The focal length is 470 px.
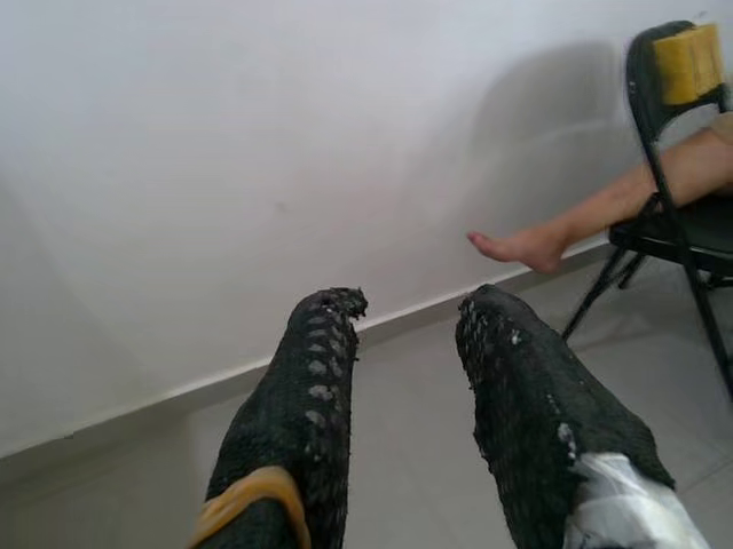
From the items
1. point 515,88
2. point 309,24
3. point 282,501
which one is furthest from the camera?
point 515,88

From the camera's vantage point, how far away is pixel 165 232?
0.822 m

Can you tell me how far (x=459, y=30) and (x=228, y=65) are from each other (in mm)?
420

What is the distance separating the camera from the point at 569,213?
0.889 metres

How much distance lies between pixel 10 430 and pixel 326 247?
688mm

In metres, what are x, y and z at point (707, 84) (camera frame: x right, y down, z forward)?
(0.591, -0.325, 0.802)

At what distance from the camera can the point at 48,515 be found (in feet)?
2.764

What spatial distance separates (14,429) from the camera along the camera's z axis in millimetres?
871

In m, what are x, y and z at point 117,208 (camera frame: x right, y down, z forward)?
(-0.425, -0.105, 0.785)

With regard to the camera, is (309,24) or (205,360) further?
(205,360)

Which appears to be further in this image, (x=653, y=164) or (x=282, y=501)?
(x=653, y=164)

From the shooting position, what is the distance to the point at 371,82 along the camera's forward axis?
83.2 cm

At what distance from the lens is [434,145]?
93.8 cm

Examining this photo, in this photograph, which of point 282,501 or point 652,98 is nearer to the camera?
point 282,501

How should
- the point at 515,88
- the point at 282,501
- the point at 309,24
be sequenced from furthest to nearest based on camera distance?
the point at 515,88
the point at 309,24
the point at 282,501

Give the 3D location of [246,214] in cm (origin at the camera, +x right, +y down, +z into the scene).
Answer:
(-22.3, -10.4, 85.8)

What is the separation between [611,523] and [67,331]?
945 mm

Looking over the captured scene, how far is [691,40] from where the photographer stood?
2.508 feet

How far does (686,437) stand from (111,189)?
1115 millimetres

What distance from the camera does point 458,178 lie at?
1005 mm

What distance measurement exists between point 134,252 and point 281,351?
2.746 feet

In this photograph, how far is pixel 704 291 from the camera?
80.4cm

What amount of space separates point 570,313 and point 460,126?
565 millimetres
